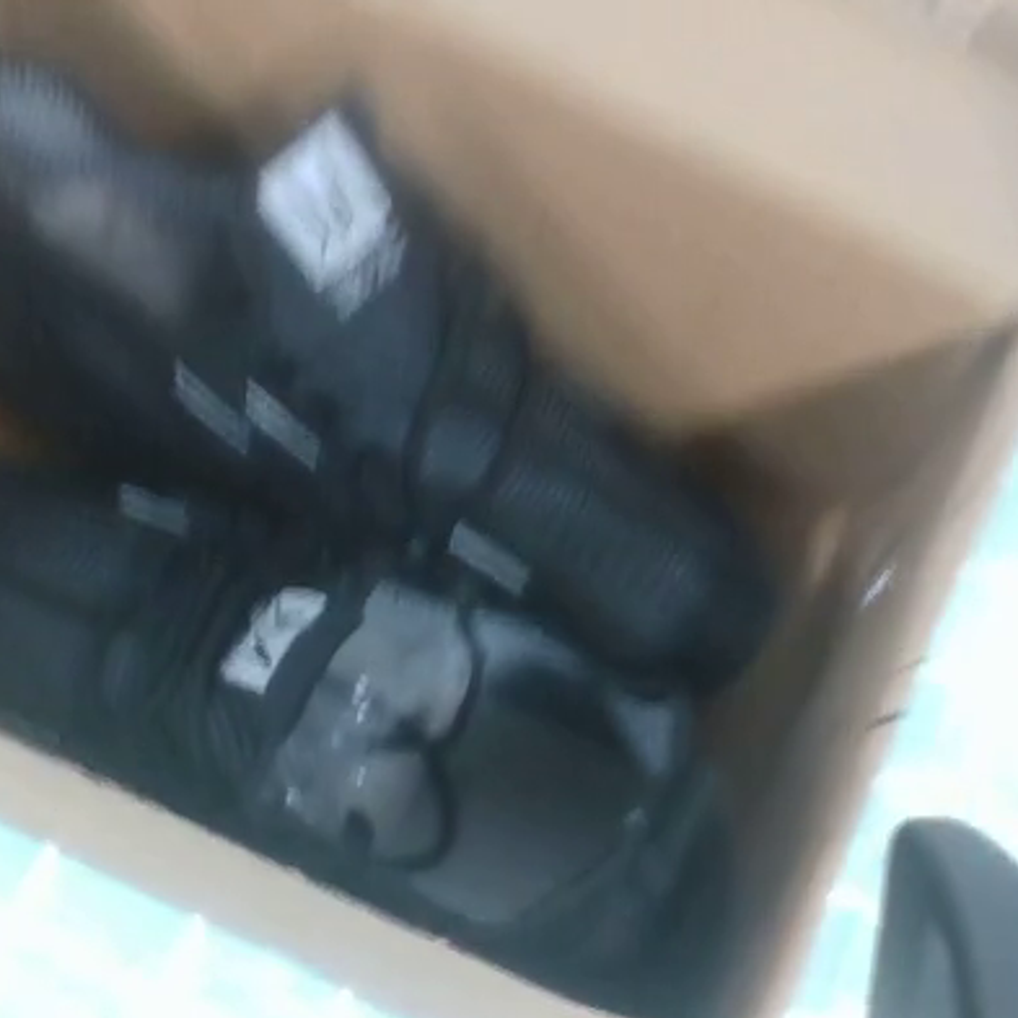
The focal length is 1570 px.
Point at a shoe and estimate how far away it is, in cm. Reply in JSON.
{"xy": [239, 325], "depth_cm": 43.6}
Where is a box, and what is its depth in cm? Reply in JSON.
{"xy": [799, 226], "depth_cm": 42.0}
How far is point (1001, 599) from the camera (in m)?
0.518
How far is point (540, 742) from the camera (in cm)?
42.5
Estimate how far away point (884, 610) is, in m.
0.407
